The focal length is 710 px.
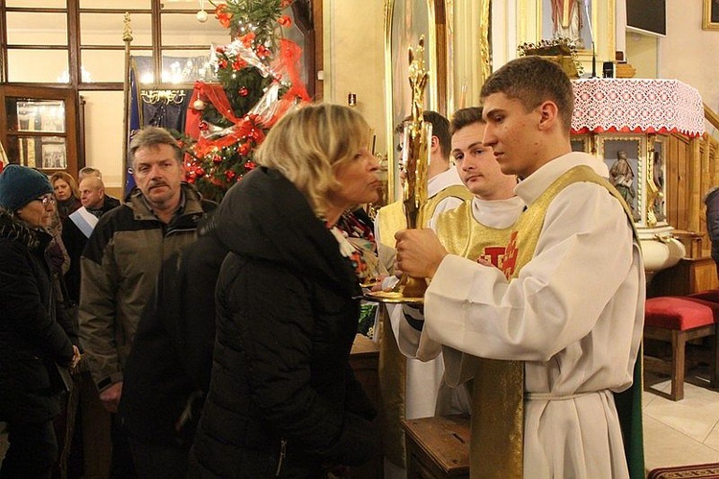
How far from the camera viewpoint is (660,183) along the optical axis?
480 centimetres

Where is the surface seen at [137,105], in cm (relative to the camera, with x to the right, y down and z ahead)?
(-181, -110, 580)

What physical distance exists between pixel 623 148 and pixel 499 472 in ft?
10.8

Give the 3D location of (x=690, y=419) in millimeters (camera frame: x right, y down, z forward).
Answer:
(1945, 1053, 4172)

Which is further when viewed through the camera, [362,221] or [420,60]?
[362,221]

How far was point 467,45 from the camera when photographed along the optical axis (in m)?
4.79

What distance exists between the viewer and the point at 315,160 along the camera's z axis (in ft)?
5.36

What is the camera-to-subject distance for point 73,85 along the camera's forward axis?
10.1 metres

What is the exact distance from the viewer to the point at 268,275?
1.54 metres

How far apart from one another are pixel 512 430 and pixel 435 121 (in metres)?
1.71

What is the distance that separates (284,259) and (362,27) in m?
7.71

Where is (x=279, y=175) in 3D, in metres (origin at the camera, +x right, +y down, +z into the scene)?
(-0.18, -0.15, 1.61)

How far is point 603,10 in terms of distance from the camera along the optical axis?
14.9 ft

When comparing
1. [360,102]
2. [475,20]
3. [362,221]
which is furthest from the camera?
[360,102]

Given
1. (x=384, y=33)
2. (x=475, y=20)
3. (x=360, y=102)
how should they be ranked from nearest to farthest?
(x=475, y=20), (x=384, y=33), (x=360, y=102)

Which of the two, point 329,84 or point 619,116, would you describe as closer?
point 619,116

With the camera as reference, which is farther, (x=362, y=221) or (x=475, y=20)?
(x=475, y=20)

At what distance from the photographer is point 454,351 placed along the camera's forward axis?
1955 mm

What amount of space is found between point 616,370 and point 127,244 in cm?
188

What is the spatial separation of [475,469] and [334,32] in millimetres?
7518

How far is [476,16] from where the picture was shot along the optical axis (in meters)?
4.71

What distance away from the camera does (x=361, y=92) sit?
8.76m

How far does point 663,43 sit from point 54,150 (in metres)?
8.84
